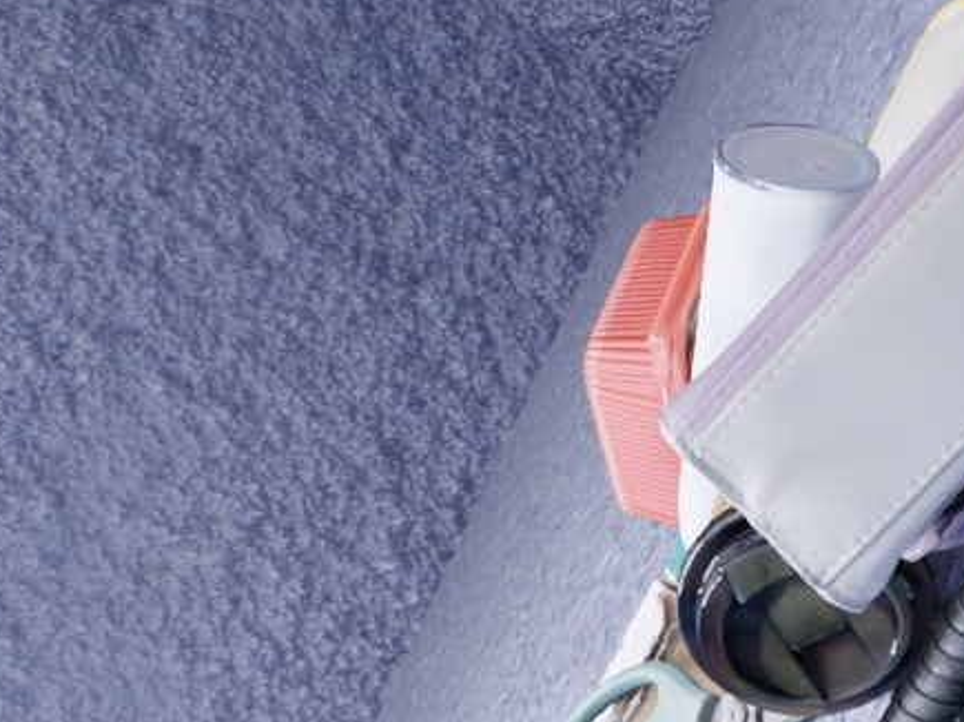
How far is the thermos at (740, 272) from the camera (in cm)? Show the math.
Edges: (865, 147), (682, 547)
Actual span parallel to the image plane ≈ 18.6 cm
Span in pixels = √((865 - 682)² + (547 - 147)²) = 440 px
Focal length ≈ 2030 px
Distance from the camera = focal length × actual span / span in pixels = 2030 × 18.6 / 440 = 85.8 cm
